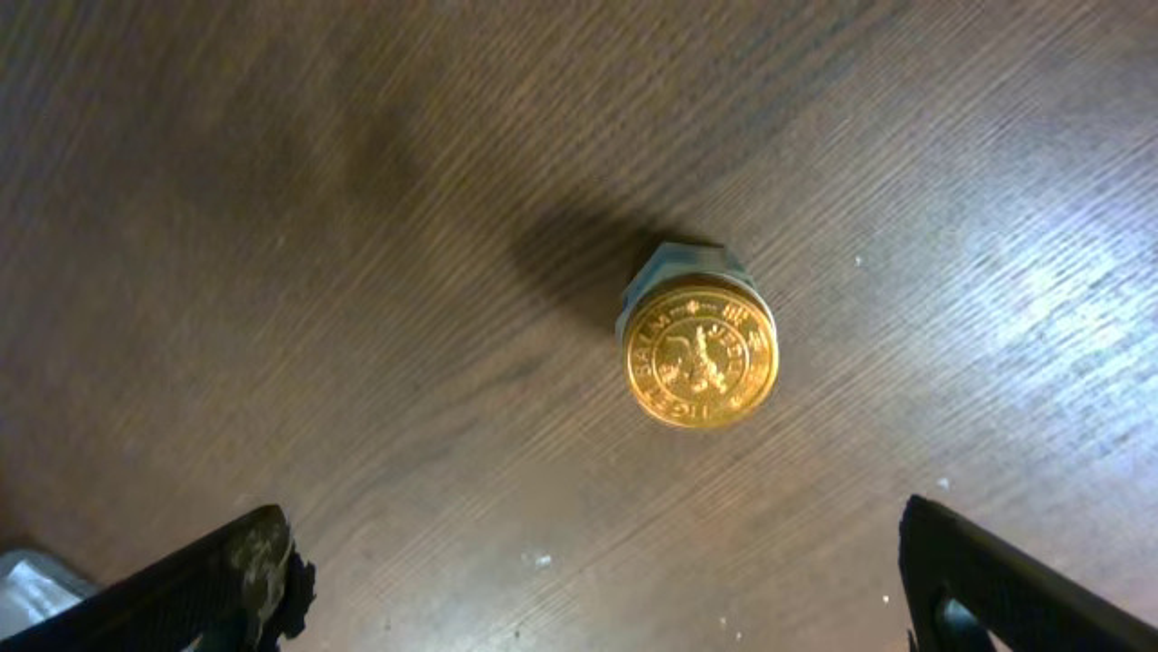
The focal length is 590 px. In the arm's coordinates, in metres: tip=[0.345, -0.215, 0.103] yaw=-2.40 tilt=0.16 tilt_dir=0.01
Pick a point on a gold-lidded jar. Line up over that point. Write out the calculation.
Gold-lidded jar: pixel (693, 326)
Spot straight below the gripper: (614, 323)
Offset right in the picture: about 0.021 m
Offset up in the picture: about 0.017 m
Picture right, in the arm's axes = (cos(yaw), sin(yaw)) = (cos(-2.40), sin(-2.40)) = (-0.737, -0.675)
Picture up, in the arm's axes = (-sin(yaw), cos(yaw)) = (0.675, -0.737)
Move = offset right * picture right + offset up * picture up = 0.021 * (-0.737, -0.675) + 0.017 * (0.675, -0.737) = (-0.004, -0.027) m
Target = tip + move = (0.345, -0.215) + (-0.004, -0.027) = (0.341, -0.242) m
Length of the move = sqrt((-0.004)^2 + (-0.027)^2) = 0.027 m
Lined up to begin with (within 0.02 m)? 0.027 >= 0.02, so no
